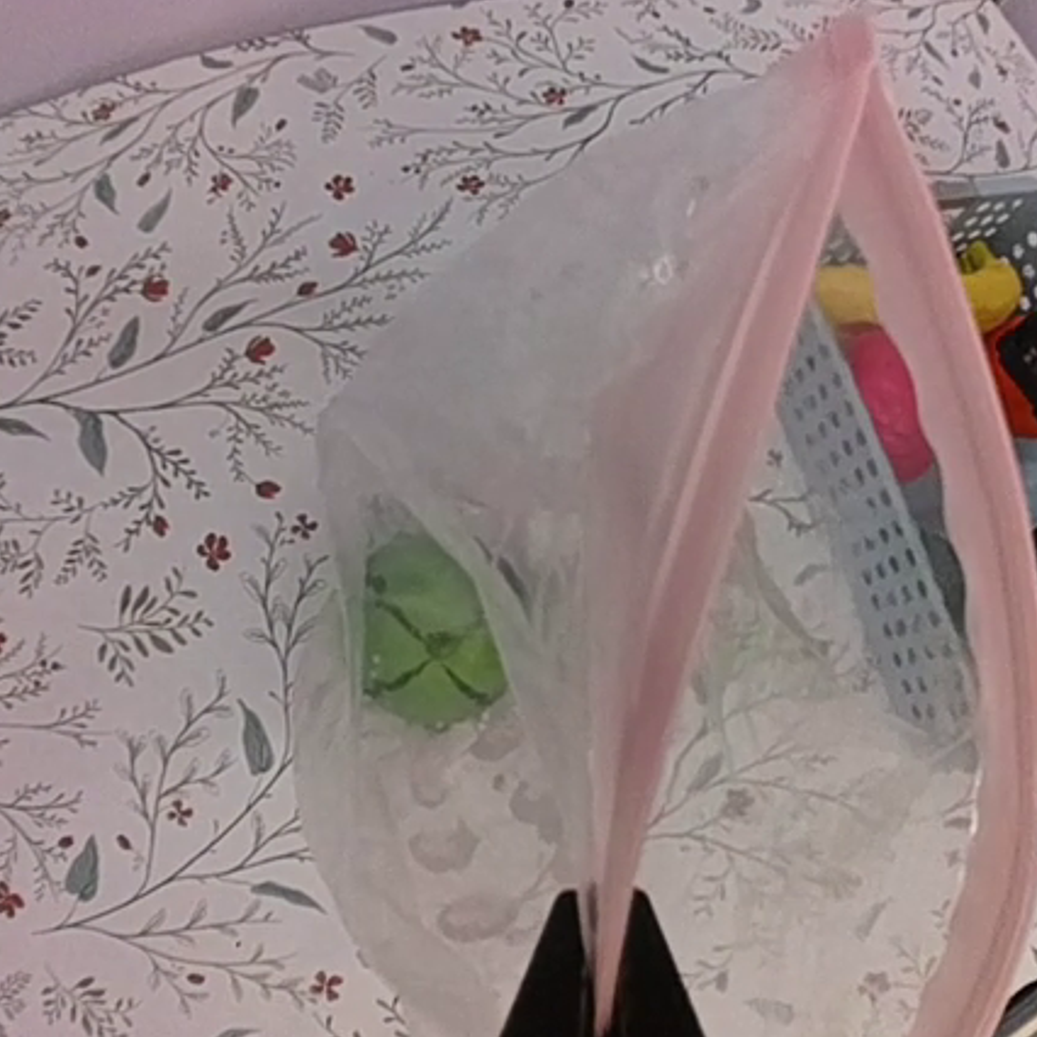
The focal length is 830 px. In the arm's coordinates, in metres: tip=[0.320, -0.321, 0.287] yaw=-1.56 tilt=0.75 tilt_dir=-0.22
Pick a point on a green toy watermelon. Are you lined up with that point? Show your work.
Green toy watermelon: at (429, 651)
Where the gripper would land if lowered straight down: (471, 786)
Error right in the image ~ -0.020 m
Error up in the image ~ 0.061 m
Image right, in the arm's axes = (cos(yaw), sin(yaw)) = (cos(-1.56), sin(-1.56)) = (0.011, -1.000)
Image up, in the arm's axes = (-sin(yaw), cos(yaw)) = (1.000, 0.011)
Move = error right * image right + error up * image up = -0.020 * (0.011, -1.000) + 0.061 * (1.000, 0.011) = (0.061, 0.021) m
Target = tip + move = (0.320, -0.321) + (0.061, 0.021) = (0.381, -0.300) m
Distance to move = sqrt(0.061**2 + 0.021**2) = 0.065 m
Lined up (within 0.02 m)? 0.065 >= 0.02, so no
